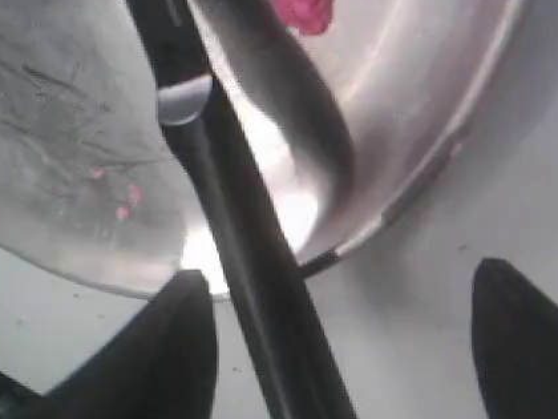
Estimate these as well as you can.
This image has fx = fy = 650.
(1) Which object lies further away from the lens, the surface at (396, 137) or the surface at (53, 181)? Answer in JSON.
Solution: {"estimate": "surface at (53, 181)"}
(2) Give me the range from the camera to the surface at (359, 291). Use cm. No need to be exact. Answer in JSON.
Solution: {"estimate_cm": 17}
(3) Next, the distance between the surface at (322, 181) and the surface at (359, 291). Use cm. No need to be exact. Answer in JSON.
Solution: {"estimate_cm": 3}
